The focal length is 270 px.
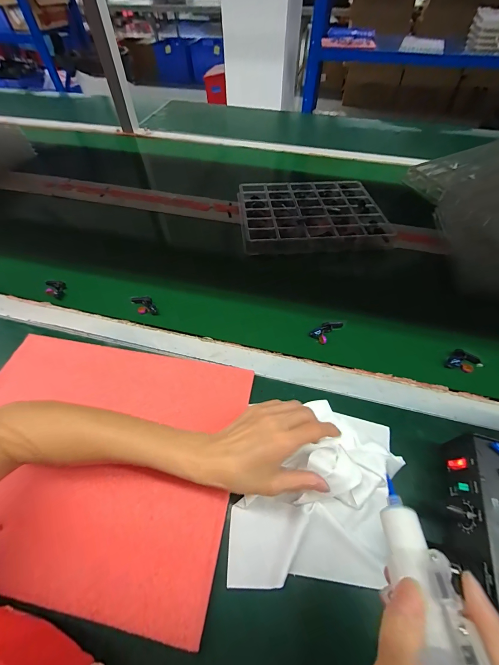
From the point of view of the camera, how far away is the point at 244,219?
1.812ft

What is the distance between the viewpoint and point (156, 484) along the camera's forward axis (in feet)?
0.960

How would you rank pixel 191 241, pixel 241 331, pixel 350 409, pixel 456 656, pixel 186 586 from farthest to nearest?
1. pixel 191 241
2. pixel 241 331
3. pixel 350 409
4. pixel 186 586
5. pixel 456 656

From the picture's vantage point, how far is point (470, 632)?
0.454ft

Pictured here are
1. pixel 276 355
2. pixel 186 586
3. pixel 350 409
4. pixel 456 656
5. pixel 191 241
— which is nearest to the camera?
pixel 456 656

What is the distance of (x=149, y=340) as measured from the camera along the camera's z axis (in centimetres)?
41.2

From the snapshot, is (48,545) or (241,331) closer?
(48,545)

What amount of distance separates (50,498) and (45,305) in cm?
30.6

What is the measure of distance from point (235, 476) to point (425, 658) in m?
0.147

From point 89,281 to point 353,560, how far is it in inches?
21.51

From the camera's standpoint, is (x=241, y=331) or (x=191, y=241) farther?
(x=191, y=241)

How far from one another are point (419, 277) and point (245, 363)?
410 millimetres

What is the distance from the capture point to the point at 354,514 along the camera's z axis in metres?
0.281

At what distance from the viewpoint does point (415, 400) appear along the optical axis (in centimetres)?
35.8

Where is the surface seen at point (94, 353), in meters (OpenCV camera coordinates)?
(-0.222, 0.031, 0.394)

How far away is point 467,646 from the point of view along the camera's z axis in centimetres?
13.5

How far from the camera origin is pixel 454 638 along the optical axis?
5.46 inches

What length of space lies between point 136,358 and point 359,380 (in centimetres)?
31.0

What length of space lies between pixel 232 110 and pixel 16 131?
0.729 metres

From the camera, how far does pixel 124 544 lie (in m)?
0.267

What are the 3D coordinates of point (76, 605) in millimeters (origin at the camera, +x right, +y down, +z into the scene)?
(-154, 243, 244)

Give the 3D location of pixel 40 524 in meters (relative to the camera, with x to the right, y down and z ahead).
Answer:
(-0.214, 0.197, 0.280)

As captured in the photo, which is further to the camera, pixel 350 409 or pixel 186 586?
pixel 350 409
